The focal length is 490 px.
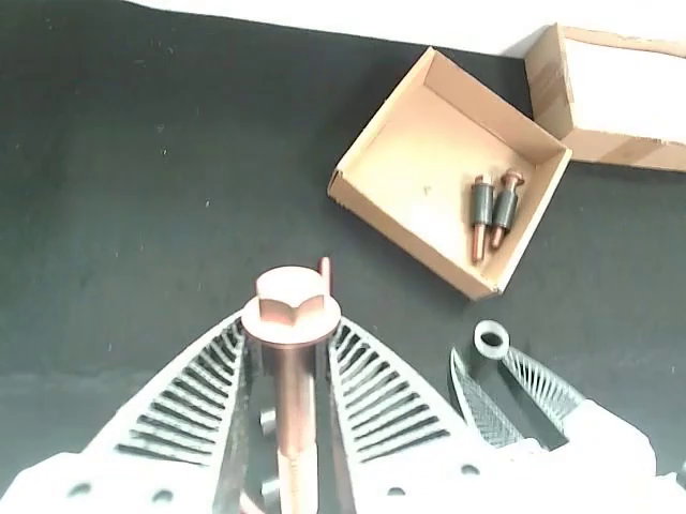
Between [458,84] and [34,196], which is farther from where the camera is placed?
[458,84]

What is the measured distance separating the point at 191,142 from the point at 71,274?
13.5cm

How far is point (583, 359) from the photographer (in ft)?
1.337

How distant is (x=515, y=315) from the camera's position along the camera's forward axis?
407 mm

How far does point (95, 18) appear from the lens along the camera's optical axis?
0.410 metres

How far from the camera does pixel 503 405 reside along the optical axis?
15.09 inches

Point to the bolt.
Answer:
[291, 311]

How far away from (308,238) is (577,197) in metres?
0.266

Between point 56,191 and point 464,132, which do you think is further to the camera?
point 464,132

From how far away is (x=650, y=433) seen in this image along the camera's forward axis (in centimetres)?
39.8

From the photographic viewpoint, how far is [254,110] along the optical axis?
418mm

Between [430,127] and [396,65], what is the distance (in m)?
0.073

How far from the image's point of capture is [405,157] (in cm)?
43.2

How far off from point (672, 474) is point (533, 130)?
0.314 meters

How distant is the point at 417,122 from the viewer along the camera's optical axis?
453 mm

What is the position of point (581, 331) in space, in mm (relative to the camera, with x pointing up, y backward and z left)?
(-69, -416, -210)

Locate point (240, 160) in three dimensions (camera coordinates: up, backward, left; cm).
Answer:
(7.5, -40.1, 7.7)
